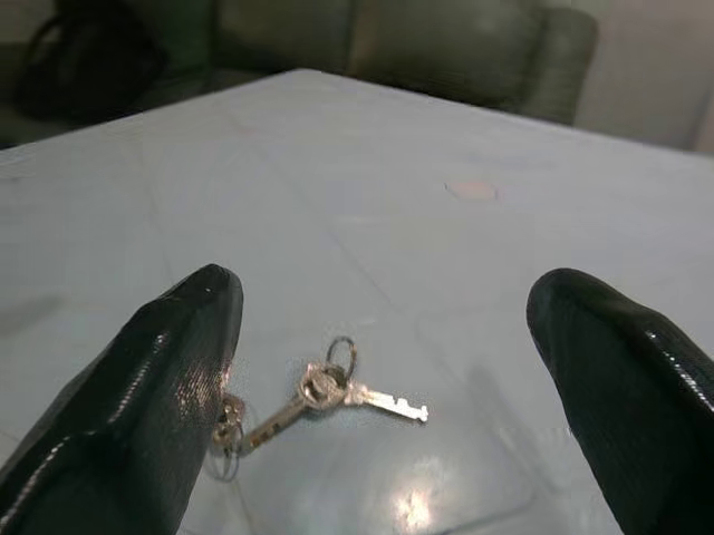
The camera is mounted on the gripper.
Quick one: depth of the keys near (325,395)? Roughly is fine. 0.19 m
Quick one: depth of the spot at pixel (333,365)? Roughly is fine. 0.20 m
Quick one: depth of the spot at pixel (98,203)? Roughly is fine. 0.31 m
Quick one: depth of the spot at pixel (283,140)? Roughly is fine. 0.47 m
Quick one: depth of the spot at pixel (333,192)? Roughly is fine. 0.38 m
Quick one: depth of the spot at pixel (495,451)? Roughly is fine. 0.18 m
